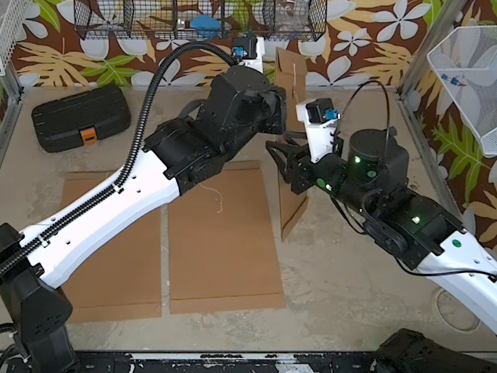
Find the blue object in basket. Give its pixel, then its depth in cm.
(206, 27), 95.3 cm
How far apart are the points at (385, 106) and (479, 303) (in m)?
0.244
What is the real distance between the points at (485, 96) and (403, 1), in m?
0.300
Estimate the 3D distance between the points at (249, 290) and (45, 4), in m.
0.845
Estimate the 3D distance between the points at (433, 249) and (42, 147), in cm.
89.6
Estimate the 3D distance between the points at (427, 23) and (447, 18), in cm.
4.9
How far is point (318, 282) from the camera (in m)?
0.876
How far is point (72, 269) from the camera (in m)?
0.454
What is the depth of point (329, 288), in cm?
86.9
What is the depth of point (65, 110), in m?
1.094
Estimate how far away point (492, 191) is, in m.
0.911
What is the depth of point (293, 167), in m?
0.616
